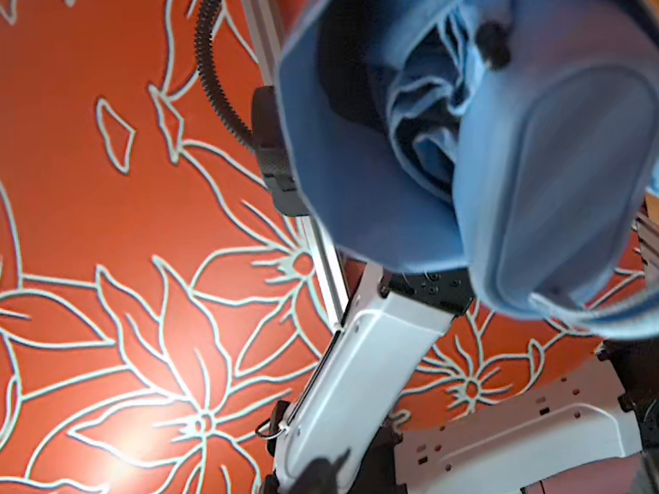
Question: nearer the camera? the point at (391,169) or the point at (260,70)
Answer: the point at (391,169)

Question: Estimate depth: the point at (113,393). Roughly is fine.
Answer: around 873 mm

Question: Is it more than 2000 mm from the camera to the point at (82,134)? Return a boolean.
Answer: false

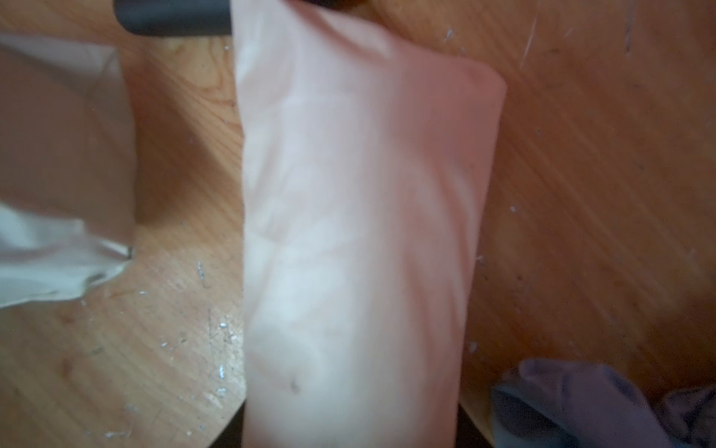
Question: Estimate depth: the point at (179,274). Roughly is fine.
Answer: around 102 mm

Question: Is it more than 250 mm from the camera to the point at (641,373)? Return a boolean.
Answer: false

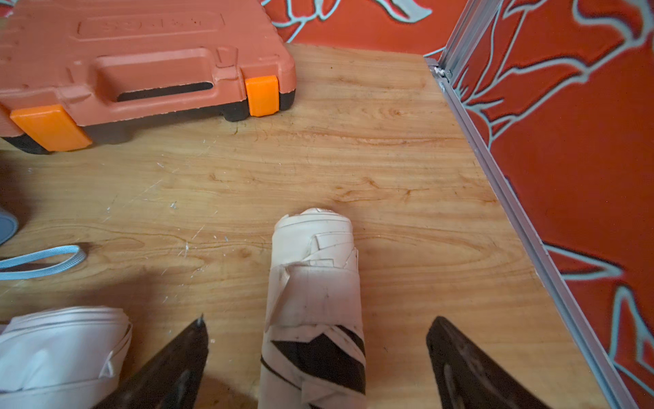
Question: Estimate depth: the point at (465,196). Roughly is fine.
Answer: around 248 mm

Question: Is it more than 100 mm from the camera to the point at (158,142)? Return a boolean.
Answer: true

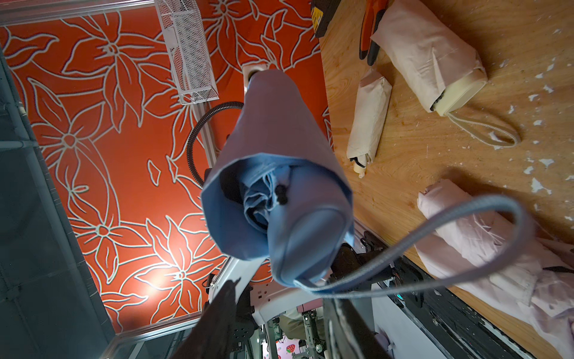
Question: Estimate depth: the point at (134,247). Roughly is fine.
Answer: around 713 mm

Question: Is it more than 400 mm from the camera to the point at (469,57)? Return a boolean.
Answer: false

